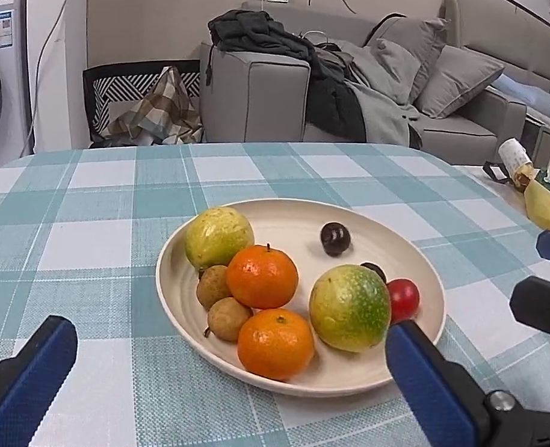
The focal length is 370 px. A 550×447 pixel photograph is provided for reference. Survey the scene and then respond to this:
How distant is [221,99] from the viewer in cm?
119.2

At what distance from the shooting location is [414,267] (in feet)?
0.90

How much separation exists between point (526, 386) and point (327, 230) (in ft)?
0.66

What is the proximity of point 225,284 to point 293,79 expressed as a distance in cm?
86.1

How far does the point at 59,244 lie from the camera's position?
0.895 feet

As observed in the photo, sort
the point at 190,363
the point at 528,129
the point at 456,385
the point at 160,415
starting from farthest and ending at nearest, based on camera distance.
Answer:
1. the point at 528,129
2. the point at 190,363
3. the point at 160,415
4. the point at 456,385

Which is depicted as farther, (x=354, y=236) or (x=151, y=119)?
(x=151, y=119)

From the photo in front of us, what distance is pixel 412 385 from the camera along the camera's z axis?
0.10 metres

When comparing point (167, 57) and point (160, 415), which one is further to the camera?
point (167, 57)

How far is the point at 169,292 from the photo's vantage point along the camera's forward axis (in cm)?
22.2

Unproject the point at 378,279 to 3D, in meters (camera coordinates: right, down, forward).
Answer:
(0.060, 0.032, 0.206)

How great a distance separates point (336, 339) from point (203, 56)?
1.53 m

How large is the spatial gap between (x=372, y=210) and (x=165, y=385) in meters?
0.29

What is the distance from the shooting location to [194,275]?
255 millimetres

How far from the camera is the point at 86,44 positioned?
1332mm

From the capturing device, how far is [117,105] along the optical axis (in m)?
1.47

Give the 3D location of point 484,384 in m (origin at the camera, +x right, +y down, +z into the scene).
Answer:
(0.141, 0.105, 0.199)

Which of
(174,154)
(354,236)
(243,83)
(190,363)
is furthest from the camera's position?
(243,83)

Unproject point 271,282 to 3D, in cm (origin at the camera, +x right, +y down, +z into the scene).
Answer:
(-0.2, 3.2, 20.0)

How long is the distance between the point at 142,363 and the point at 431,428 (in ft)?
0.53

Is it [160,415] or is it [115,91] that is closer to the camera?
[160,415]

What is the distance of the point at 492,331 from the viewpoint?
0.24 meters

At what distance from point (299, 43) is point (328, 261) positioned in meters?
0.91
